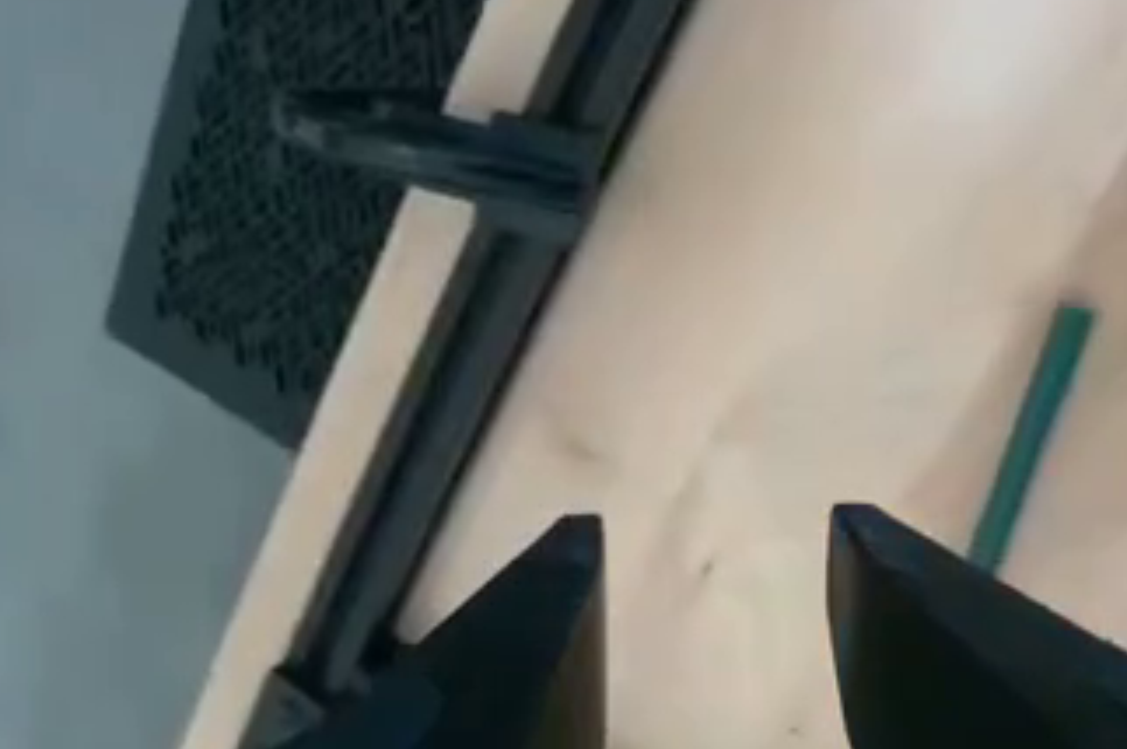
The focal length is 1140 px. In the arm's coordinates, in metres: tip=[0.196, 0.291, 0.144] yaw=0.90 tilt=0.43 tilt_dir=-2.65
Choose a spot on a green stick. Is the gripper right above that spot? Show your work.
Green stick: pixel (1027, 435)
Where the gripper would land: (930, 335)
Error right in the image ≈ 0.021 m
Error up in the image ≈ -0.020 m
Image right, in the arm's axes = (cos(yaw), sin(yaw)) = (cos(0.90), sin(0.90)) = (0.622, 0.783)
Image up, in the arm's axes = (-sin(yaw), cos(yaw)) = (-0.783, 0.622)
Move = error right × image right + error up × image up = 0.021 × (0.622, 0.783) + (-0.020) × (-0.783, 0.622) = (0.029, 0.004) m
Target = tip + move = (0.196, 0.291) + (0.029, 0.004) = (0.225, 0.295) m
Length of the move = √(0.029² + 0.004²) = 0.029 m
Lined up (within 0.02 m)? 0.029 ≥ 0.02, so no
